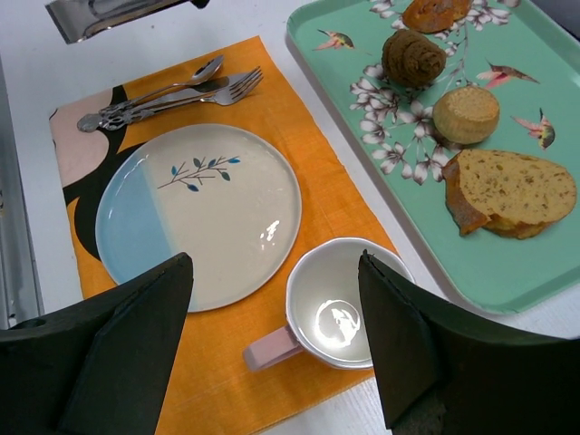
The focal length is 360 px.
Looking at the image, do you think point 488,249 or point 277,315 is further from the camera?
point 488,249

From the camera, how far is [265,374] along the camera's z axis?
30.0 centimetres

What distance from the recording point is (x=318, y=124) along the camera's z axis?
1.357 ft

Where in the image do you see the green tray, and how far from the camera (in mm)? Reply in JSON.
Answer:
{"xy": [535, 266], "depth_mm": 334}

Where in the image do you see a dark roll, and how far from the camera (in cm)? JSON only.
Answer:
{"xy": [412, 56], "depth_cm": 36.8}

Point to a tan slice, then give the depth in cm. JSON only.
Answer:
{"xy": [512, 192], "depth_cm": 34.0}

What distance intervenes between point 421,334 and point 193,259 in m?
0.29

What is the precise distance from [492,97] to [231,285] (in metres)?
0.33

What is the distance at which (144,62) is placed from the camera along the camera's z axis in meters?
0.47

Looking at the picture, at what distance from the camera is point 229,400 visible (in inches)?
11.54

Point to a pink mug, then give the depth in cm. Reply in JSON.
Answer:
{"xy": [340, 313], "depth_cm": 31.0}

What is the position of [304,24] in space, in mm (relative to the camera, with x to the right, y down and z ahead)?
(20, -272, 481)

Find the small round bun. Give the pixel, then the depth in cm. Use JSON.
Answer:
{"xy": [467, 114], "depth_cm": 36.2}

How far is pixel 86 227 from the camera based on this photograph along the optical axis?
36.5 cm

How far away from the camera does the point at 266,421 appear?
11.25 inches

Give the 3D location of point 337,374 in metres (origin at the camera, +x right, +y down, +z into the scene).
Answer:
(0.040, 0.129, 0.299)

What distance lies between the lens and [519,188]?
0.34 m

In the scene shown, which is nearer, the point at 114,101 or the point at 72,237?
the point at 72,237

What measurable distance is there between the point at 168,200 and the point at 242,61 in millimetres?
213

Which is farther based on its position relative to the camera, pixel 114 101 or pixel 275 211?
pixel 114 101

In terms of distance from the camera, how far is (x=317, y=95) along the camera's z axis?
0.43 metres

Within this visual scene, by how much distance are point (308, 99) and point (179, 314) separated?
35.8 centimetres
